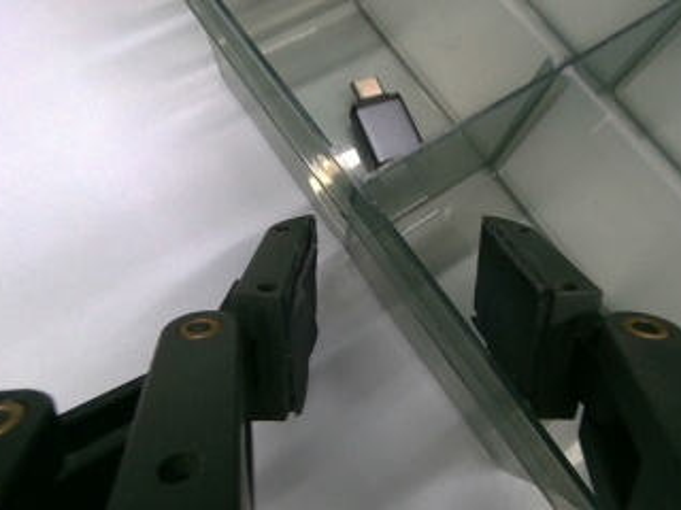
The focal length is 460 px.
In this picture, how far from the camera is the small dark USB adapter located at x=386, y=126, in centimetres? Around 11.7 cm.
In this picture, how far from the camera is the spot at x=609, y=355, in centimetres? Around 5.3 cm.
In this picture, how far from the camera is the spot at x=613, y=173, in centimetres? Around 8.8 cm.
In this picture, how far from the camera is the spot at x=518, y=264, in centimetres? Around 6.8 cm.
In this picture, how far from the camera is the spot at x=196, y=73, in centimetres? Around 12.9 cm.
In this picture, how far from the camera is the spot at x=322, y=472, in centimetres? Around 10.0 cm.
